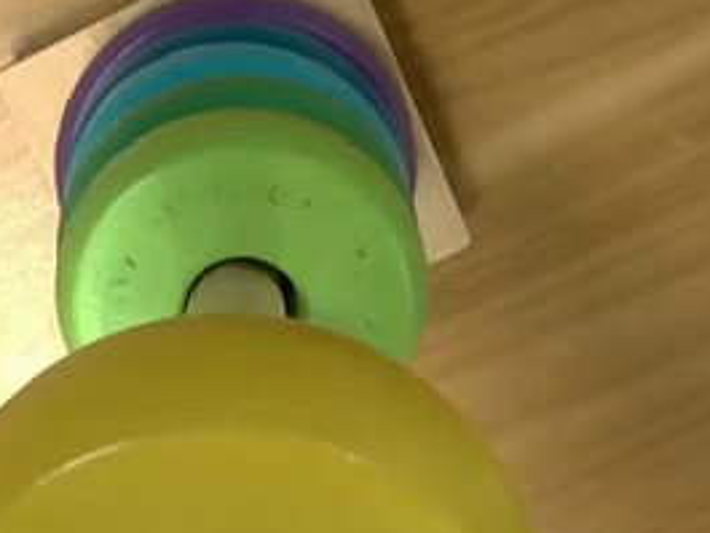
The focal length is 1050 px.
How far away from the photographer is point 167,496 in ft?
0.225

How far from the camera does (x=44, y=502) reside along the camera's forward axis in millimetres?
69

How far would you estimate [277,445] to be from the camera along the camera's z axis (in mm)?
68

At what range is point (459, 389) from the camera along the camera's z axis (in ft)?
0.947

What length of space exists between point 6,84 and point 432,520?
7.44 inches

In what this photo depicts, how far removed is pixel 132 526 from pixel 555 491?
9.71 inches

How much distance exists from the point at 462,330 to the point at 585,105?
0.214 ft

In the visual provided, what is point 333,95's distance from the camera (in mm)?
179

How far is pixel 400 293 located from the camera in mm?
141

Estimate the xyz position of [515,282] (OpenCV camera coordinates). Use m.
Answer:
(0.041, 0.004, 0.280)

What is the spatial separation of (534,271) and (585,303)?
17 mm

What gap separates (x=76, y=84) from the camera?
0.732 ft

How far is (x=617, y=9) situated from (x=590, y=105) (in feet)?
0.077

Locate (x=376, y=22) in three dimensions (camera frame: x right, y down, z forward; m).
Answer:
(0.004, -0.053, 0.232)

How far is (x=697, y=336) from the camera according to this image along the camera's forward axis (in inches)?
11.45

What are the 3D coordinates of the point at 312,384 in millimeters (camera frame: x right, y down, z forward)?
(-3, 8, 72)

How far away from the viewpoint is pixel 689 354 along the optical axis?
0.292 m

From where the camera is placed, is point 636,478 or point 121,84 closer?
point 121,84
